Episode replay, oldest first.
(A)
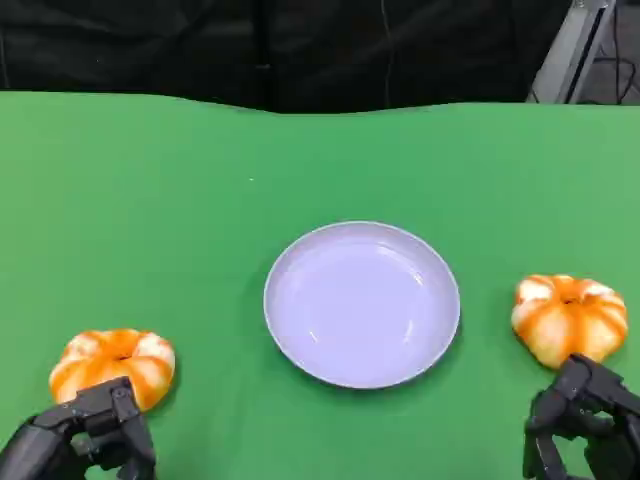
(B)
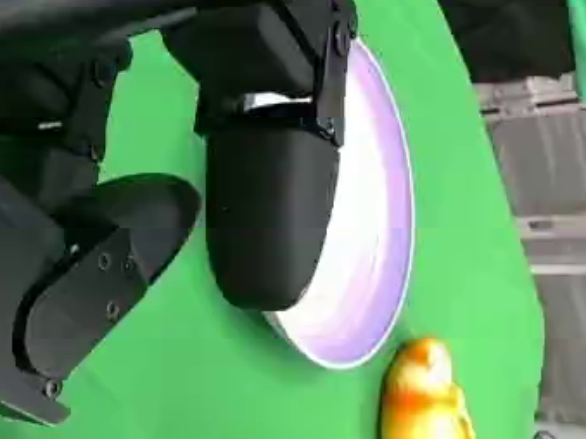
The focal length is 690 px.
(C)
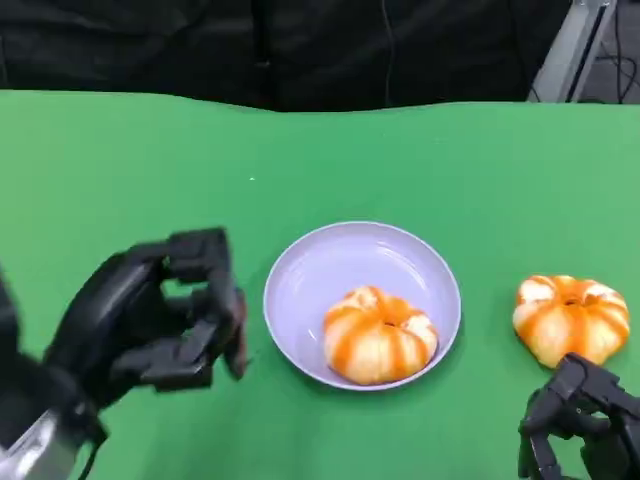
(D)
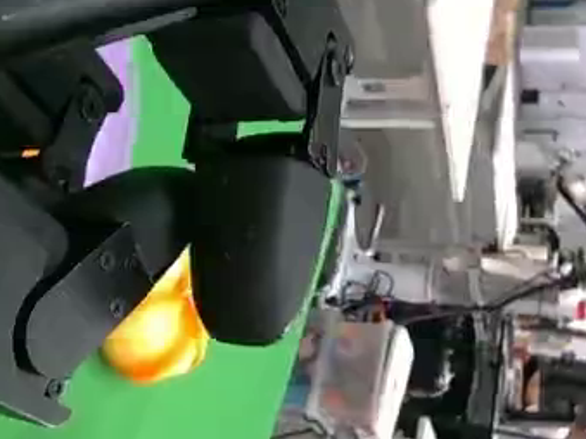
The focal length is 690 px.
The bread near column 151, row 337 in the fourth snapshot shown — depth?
~45 cm

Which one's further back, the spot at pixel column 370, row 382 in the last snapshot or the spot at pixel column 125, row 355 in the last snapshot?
The spot at pixel column 370, row 382 in the last snapshot

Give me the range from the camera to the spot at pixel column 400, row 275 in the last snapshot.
~303 cm

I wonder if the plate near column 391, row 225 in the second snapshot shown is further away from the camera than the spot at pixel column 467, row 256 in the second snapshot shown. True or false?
False

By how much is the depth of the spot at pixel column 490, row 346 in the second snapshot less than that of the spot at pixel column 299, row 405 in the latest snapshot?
172 cm

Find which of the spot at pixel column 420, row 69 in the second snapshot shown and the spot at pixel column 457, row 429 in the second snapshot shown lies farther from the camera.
The spot at pixel column 420, row 69 in the second snapshot shown

